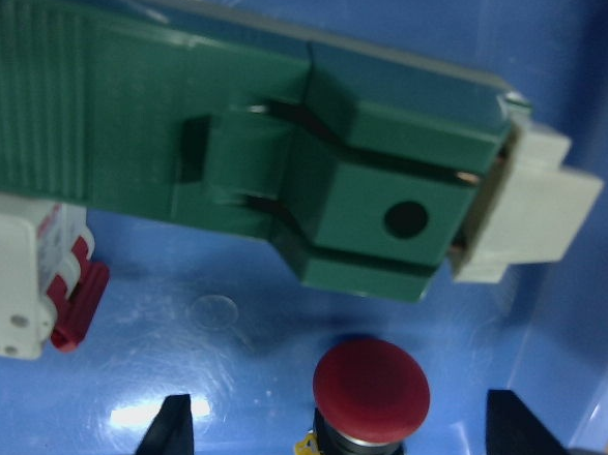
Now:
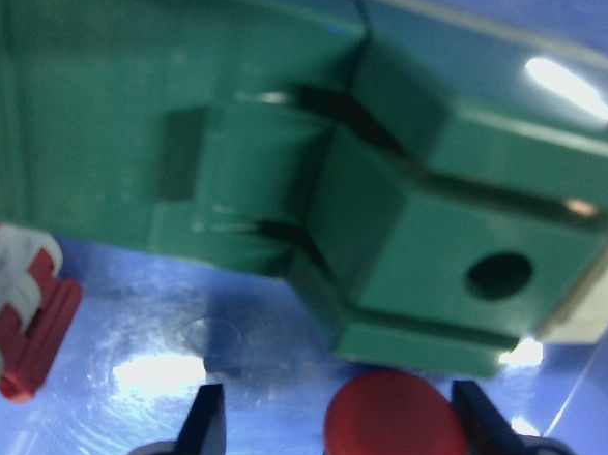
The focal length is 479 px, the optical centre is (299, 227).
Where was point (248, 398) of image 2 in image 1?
[246, 367]
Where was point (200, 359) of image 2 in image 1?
[205, 332]
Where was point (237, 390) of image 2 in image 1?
[237, 361]
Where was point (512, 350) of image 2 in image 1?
[425, 277]
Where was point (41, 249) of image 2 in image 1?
[80, 236]
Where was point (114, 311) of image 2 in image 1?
[133, 291]
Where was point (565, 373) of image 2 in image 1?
[515, 339]
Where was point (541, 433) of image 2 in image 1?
hidden
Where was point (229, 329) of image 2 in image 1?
[229, 304]
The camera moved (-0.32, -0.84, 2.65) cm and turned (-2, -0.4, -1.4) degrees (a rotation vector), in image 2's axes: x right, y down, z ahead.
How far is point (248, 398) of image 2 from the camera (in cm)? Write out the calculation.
Same point in image 1: (246, 367)
Lens distortion: small
Corrected for the turn = (246, 367) rotated by (2, 0.4, 1.4) degrees = (247, 348)
Parallax in y = 348 - 398 = -50 px
Pixels from centre = 348 - 227 = 121 px
Depth = (focal length * move down - pixels from centre * move ahead) / parallax = (479 * (-0.84) - 121 * 2.65) / (-50) = (-402.36 - 320.65) / (-50) = -723.01 / (-50) = 14.5 cm
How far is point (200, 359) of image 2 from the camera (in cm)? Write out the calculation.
Same point in image 1: (205, 332)
Lens distortion: small
Corrected for the turn = (205, 332) rotated by (2, 0.4, 1.4) degrees = (207, 312)
Parallax in y = 312 - 359 = -47 px
Pixels from centre = 312 - 227 = 85 px
Depth = (focal length * move down - pixels from centre * move ahead) / parallax = (479 * (-0.84) - 85 * 2.65) / (-47) = (-402.36 - 225.25) / (-47) = -627.61 / (-47) = 13.4 cm
